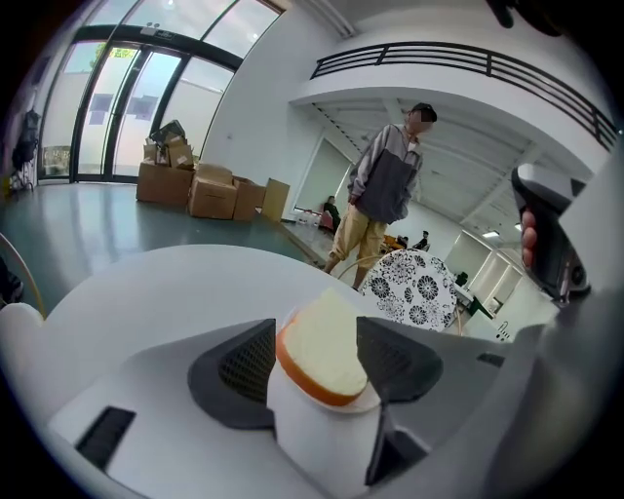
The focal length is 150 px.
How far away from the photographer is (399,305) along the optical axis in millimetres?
560

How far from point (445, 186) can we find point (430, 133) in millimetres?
2033

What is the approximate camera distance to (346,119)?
8.350 ft

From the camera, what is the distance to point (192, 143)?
1.827 meters

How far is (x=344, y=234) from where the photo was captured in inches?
45.05

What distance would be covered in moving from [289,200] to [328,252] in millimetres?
1670

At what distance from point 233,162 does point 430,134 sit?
3.482 meters

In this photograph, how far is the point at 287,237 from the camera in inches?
102.62

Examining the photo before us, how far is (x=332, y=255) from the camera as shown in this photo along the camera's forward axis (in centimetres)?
123.7

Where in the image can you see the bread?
(327, 352)

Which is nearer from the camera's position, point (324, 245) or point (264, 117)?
point (264, 117)

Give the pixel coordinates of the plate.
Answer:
[375,401]

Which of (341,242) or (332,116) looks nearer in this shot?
(341,242)

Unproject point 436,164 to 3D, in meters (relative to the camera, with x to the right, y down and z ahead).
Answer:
(2.614, -1.801, 2.343)

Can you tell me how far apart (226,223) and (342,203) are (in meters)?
4.376

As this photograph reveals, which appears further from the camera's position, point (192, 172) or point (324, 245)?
point (324, 245)

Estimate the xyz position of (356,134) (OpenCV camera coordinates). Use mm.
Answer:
(1049, -2823, 3014)

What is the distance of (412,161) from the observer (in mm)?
856

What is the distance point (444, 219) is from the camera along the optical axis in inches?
182.49
